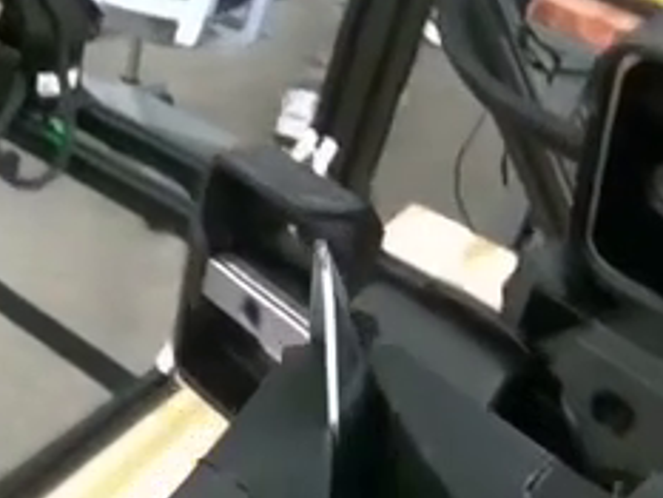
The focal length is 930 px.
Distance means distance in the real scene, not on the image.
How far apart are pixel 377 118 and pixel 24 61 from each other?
25.0 centimetres

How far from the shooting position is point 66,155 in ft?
2.029

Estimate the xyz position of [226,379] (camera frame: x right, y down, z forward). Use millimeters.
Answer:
(-23, 28, 198)

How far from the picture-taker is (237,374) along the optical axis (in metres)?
0.196

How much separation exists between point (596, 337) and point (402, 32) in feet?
1.118

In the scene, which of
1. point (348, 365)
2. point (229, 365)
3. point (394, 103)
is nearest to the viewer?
point (348, 365)

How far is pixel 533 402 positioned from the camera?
15.2cm

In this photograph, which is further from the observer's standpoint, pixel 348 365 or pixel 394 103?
pixel 394 103

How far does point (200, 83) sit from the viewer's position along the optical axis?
2581 millimetres

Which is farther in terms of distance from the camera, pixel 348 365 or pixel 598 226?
pixel 598 226

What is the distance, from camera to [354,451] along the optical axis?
8.9cm

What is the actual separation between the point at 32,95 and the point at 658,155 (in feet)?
1.753

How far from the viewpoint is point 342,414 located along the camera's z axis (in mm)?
88

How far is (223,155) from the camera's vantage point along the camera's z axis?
0.177 m

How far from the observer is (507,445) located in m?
0.081

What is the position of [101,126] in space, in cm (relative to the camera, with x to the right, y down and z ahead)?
(-16.2, -8.6, 63.8)

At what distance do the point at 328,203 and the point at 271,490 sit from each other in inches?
3.99

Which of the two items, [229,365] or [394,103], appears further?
[394,103]

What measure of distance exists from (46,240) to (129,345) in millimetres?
366

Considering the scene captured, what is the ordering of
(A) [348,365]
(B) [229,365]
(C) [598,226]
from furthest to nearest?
1. (B) [229,365]
2. (C) [598,226]
3. (A) [348,365]

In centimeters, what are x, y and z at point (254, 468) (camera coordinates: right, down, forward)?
(-0.6, 1.7, 7.4)

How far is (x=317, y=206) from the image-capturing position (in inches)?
6.51
